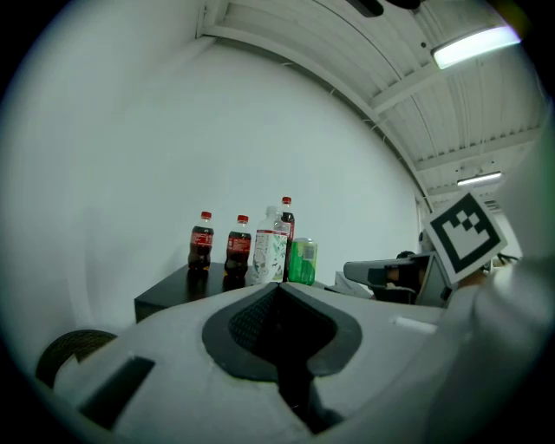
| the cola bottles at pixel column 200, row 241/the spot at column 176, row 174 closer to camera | The cola bottles at pixel column 200, row 241 |
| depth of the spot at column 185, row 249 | 0.454 m |
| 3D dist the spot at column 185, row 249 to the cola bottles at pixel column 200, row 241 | 0.235 m |
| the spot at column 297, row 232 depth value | 0.682 m |
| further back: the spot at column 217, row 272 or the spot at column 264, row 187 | The spot at column 264, row 187 |
